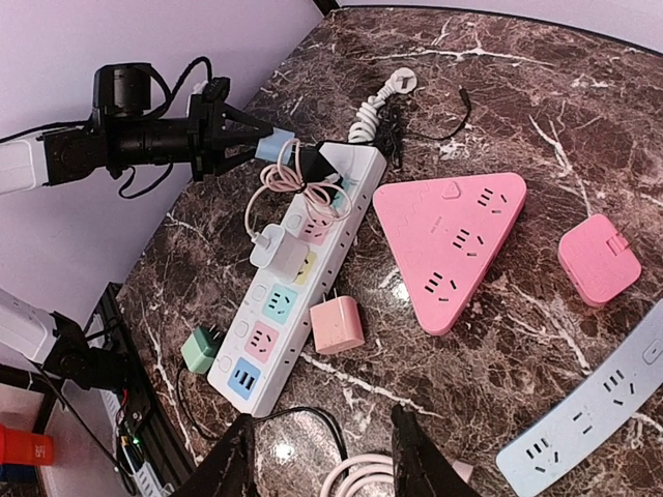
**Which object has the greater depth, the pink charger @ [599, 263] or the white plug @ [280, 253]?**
white plug

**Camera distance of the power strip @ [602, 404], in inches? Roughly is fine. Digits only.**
7

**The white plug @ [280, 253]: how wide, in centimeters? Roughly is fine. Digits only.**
4

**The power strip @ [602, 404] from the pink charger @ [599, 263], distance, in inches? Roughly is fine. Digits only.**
4

